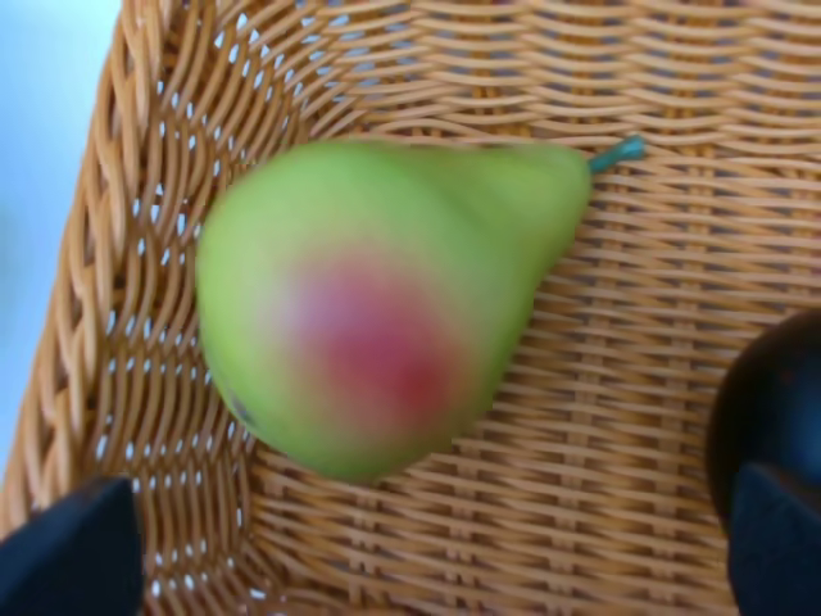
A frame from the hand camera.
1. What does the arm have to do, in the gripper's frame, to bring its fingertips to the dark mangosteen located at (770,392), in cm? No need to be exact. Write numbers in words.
Seven centimetres to the right, zero centimetres up, three centimetres forward.
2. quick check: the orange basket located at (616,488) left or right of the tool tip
Right.
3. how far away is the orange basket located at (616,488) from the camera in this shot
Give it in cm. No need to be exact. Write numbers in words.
Twenty centimetres.
